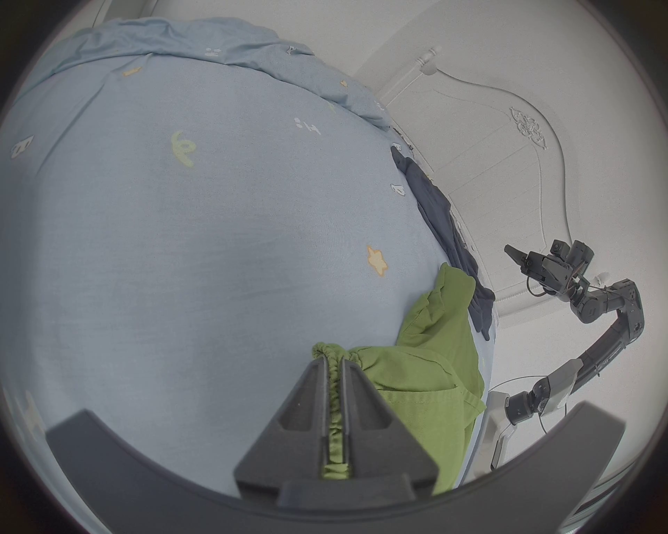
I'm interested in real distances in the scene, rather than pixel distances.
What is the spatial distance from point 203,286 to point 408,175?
0.55 m

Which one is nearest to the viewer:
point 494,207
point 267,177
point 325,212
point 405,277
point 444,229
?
point 267,177

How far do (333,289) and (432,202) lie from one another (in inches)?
24.47

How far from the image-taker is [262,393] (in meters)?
0.09

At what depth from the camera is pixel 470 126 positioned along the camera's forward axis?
0.57 meters

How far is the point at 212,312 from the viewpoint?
9.0 centimetres

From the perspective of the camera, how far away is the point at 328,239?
17.2 centimetres

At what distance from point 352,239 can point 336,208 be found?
0.04 m

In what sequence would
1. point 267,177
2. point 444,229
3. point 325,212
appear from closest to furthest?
1. point 267,177
2. point 325,212
3. point 444,229

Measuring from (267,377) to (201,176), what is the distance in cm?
15.1

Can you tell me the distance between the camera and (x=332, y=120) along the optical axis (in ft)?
1.07

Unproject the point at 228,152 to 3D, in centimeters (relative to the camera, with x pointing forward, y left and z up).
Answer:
(13.5, 9.7, 10.6)

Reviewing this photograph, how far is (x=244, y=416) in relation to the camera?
0.249 ft

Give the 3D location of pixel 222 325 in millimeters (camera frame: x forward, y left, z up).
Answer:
(91, 63, -33)

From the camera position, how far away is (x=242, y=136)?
0.15 meters

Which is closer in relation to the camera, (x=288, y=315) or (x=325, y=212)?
(x=288, y=315)

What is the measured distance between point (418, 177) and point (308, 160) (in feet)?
1.37

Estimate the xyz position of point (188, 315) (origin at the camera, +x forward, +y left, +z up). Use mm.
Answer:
(81, 79, -26)

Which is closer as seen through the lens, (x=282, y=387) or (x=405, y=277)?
(x=282, y=387)

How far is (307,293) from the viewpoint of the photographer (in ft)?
0.44

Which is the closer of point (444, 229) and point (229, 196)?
point (229, 196)

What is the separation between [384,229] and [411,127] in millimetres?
948

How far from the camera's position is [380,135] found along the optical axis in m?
0.53
